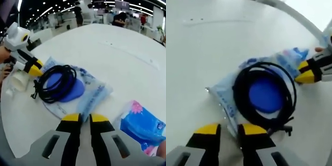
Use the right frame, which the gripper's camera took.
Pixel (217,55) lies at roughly seven inches from the camera.
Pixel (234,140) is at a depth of five inches.
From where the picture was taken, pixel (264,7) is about thirty-one inches away.
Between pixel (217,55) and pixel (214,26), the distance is five inches.
